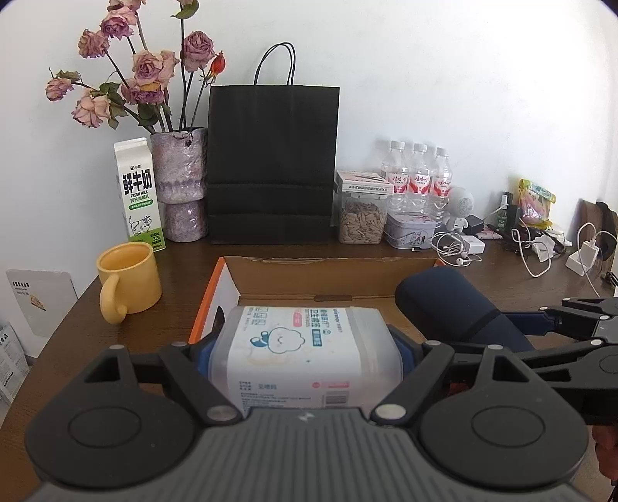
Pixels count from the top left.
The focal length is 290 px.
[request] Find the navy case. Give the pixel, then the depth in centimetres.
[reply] <452, 305>, 18.1 cm
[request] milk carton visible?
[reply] yes
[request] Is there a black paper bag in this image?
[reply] yes
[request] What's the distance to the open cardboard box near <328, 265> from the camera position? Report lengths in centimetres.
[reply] 40.8 cm
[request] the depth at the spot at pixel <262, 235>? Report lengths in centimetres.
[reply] 59.3 cm
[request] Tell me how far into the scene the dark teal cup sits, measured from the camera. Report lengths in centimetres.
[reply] dark teal cup not found
